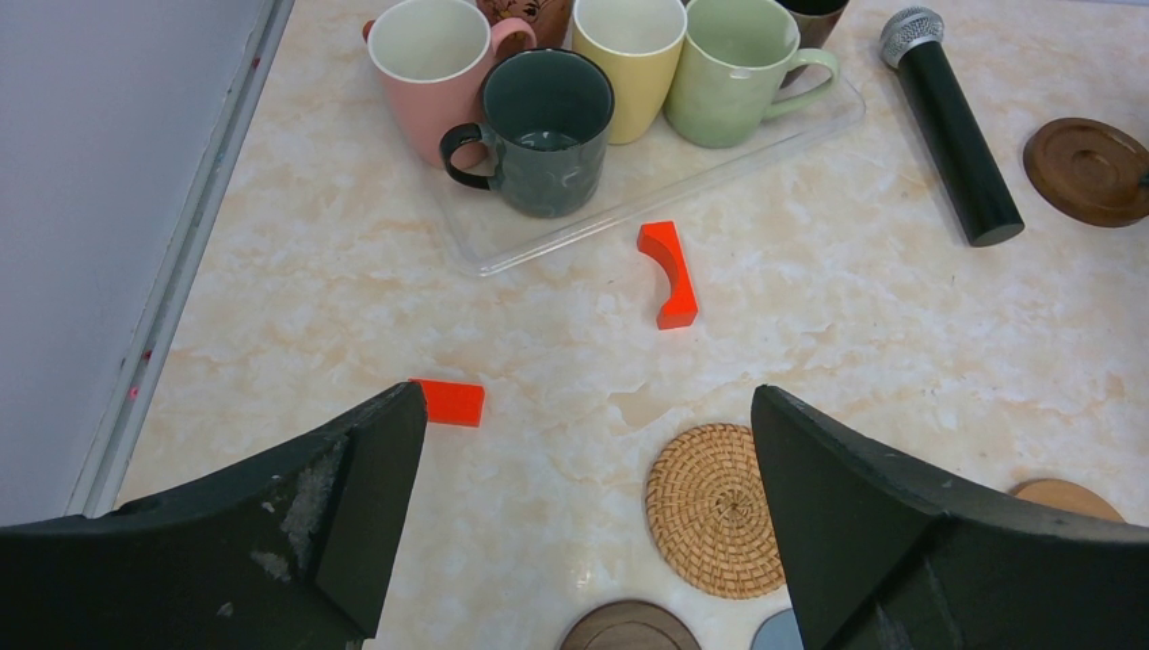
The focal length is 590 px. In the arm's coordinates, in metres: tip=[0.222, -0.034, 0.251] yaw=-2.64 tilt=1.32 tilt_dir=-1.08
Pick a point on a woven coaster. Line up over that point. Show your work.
Woven coaster: pixel (707, 515)
Where the gripper would land: (565, 525)
Error right in the image ≈ 0.089 m
Error up in the image ≈ 0.006 m
Image right, in the arm's axes = (cos(yaw), sin(yaw)) = (cos(-2.64), sin(-2.64)) = (-0.877, -0.481)
Image up, in the arm's axes = (-sin(yaw), cos(yaw)) = (0.481, -0.877)
Move = error right * image right + error up * image up = 0.089 * (-0.877, -0.481) + 0.006 * (0.481, -0.877) = (-0.075, -0.048) m
Goal = tip + move = (0.222, -0.034) + (-0.075, -0.048) = (0.147, -0.082) m
Length of the move = sqrt((-0.075)^2 + (-0.048)^2) = 0.089 m
Already lined up (within 0.02 m)? 0.089 >= 0.02, so no
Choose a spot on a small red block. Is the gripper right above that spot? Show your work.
Small red block: pixel (453, 398)
Where the gripper would land: (565, 525)
Error right in the image ≈ -0.075 m
Error up in the image ≈ 0.076 m
Image right, in the arm's axes = (cos(yaw), sin(yaw)) = (cos(-2.64), sin(-2.64)) = (-0.877, -0.481)
Image up, in the arm's axes = (-sin(yaw), cos(yaw)) = (0.481, -0.877)
Move = error right * image right + error up * image up = -0.075 * (-0.877, -0.481) + 0.076 * (0.481, -0.877) = (0.102, -0.031) m
Goal = tip + move = (0.222, -0.034) + (0.102, -0.031) = (0.324, -0.065) m
Length of the move = sqrt(0.102^2 + (-0.031)^2) = 0.107 m
Lined up (within 0.02 m)? 0.107 >= 0.02, so no
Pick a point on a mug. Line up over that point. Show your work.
Mug: pixel (544, 95)
Where the gripper would land: (565, 525)
Error right in the image ≈ -0.022 m
Error up in the image ≈ 0.296 m
Image right, in the arm's axes = (cos(yaw), sin(yaw)) = (cos(-2.64), sin(-2.64)) = (-0.877, -0.481)
Image up, in the arm's axes = (-sin(yaw), cos(yaw)) = (0.481, -0.877)
Move = error right * image right + error up * image up = -0.022 * (-0.877, -0.481) + 0.296 * (0.481, -0.877) = (0.162, -0.249) m
Goal = tip + move = (0.222, -0.034) + (0.162, -0.249) = (0.384, -0.283) m
Length of the move = sqrt(0.162^2 + (-0.249)^2) = 0.297 m
Already lined up (within 0.02 m)? 0.297 >= 0.02, so no
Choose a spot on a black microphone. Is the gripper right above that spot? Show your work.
Black microphone: pixel (978, 197)
Where the gripper would land: (565, 525)
Error right in the image ≈ 0.317 m
Error up in the image ≈ 0.240 m
Image right, in the arm's axes = (cos(yaw), sin(yaw)) = (cos(-2.64), sin(-2.64)) = (-0.877, -0.481)
Image up, in the arm's axes = (-sin(yaw), cos(yaw)) = (0.481, -0.877)
Move = error right * image right + error up * image up = 0.317 * (-0.877, -0.481) + 0.240 * (0.481, -0.877) = (-0.163, -0.363) m
Goal = tip + move = (0.222, -0.034) + (-0.163, -0.363) = (0.059, -0.397) m
Length of the move = sqrt((-0.163)^2 + (-0.363)^2) = 0.398 m
Lined up (within 0.02 m)? 0.398 >= 0.02, so no
